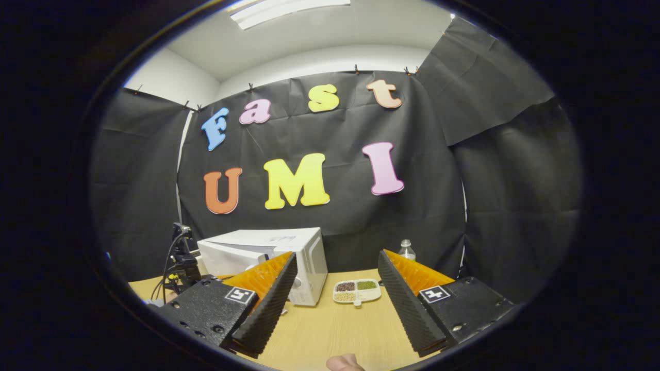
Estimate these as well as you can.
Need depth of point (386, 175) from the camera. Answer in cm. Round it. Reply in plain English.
Somewhere near 83 cm.
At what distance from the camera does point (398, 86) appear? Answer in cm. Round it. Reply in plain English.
Depth: 90 cm.
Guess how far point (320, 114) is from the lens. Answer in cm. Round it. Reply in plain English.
I'd say 92 cm.
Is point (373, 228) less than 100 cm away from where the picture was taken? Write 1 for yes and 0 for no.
1
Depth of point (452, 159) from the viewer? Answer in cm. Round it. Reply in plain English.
Depth: 80 cm.
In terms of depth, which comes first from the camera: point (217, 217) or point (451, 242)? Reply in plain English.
The closer one is point (451, 242).
